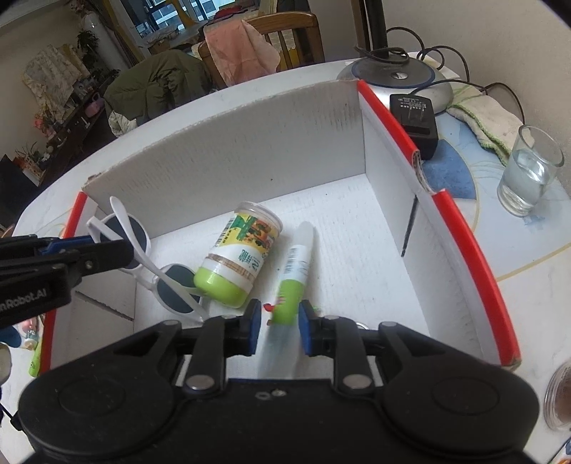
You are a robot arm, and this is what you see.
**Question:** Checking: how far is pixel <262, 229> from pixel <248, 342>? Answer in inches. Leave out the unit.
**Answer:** 5

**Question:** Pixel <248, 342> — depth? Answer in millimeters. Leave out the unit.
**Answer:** 94

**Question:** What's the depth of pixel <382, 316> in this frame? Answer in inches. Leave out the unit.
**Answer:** 7

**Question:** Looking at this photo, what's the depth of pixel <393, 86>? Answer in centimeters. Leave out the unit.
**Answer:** 28

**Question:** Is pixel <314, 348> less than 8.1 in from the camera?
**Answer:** Yep.

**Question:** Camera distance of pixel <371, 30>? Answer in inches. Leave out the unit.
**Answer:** 11

